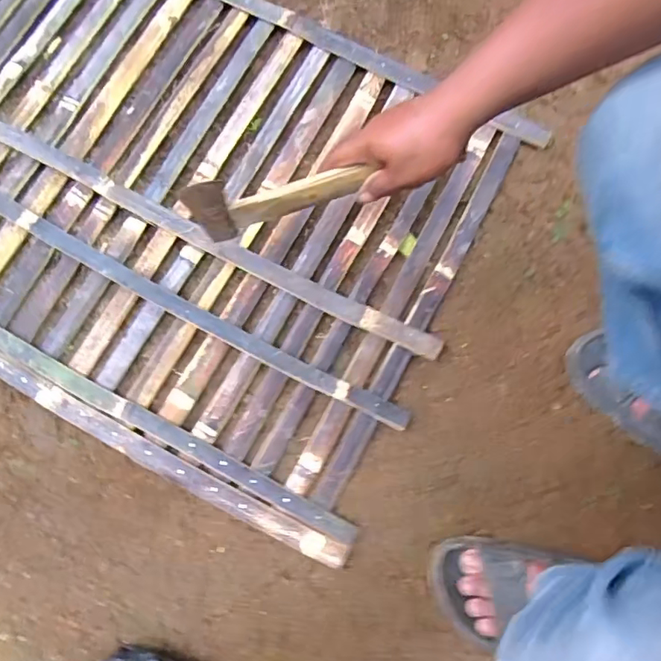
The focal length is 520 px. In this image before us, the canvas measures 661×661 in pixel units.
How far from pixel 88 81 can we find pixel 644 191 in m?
0.718

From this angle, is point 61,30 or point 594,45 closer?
point 594,45

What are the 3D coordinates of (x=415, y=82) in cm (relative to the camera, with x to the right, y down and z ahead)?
(11.1, -34.3, 78.0)

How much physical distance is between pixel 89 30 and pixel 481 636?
97.2 cm

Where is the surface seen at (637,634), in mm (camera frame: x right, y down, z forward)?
(139, 142, 249)

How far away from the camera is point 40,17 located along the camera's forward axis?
77.4 centimetres

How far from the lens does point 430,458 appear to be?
65.9cm

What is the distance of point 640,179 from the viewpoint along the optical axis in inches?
16.36

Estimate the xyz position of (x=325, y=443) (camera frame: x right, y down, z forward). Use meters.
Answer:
(-0.011, 0.144, 0.639)

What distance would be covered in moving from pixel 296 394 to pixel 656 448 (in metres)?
0.433

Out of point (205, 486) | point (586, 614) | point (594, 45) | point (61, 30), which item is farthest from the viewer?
point (61, 30)

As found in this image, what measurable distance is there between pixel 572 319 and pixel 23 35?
2.913ft

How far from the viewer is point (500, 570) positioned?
58.1 centimetres

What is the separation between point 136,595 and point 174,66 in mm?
724

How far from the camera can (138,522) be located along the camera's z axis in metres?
0.600

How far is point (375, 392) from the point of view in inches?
25.81

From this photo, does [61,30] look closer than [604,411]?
No

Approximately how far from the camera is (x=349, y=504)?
621 millimetres

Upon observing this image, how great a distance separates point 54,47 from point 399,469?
0.782m

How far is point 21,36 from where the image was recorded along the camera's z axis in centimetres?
77.2

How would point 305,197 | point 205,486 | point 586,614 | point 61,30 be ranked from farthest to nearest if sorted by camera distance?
point 61,30
point 205,486
point 305,197
point 586,614

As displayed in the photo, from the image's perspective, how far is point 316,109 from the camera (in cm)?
75.8
